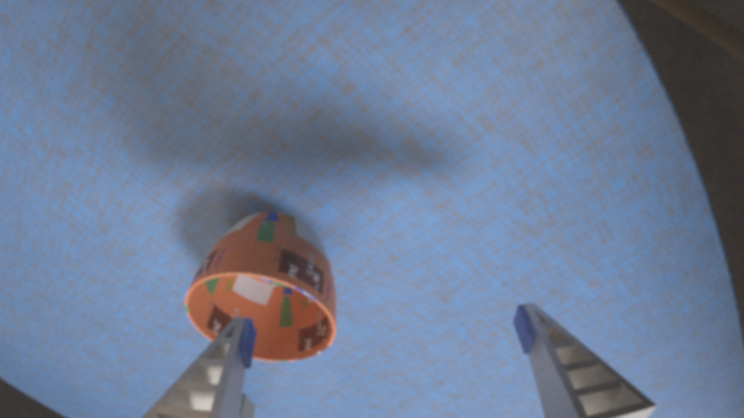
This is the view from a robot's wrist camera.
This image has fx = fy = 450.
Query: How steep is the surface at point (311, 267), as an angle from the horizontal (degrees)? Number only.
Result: 83
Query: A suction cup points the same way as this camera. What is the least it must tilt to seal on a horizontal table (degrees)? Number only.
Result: 41
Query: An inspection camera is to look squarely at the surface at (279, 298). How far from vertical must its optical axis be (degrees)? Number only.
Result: 72
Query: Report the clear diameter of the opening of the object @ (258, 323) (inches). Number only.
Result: 2.9
